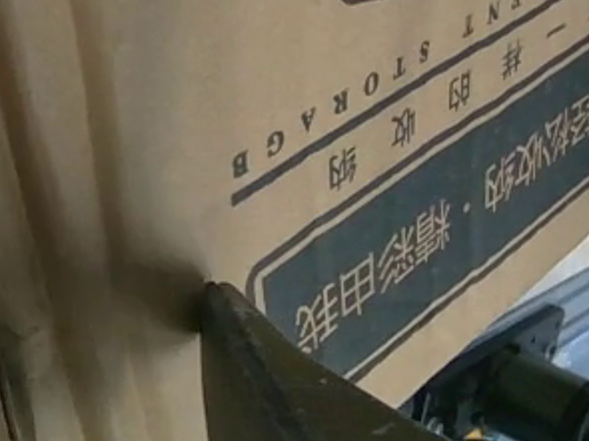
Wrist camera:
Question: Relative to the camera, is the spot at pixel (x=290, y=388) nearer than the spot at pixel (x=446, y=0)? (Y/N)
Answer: Y

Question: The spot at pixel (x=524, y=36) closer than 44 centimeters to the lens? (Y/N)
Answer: Y

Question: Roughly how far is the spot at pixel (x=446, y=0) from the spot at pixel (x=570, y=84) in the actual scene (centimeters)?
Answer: 6.9 centimeters

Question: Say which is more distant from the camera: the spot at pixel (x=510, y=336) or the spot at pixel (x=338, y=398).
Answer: the spot at pixel (x=510, y=336)

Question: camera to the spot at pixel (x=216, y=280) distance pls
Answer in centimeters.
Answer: 15.0 centimeters

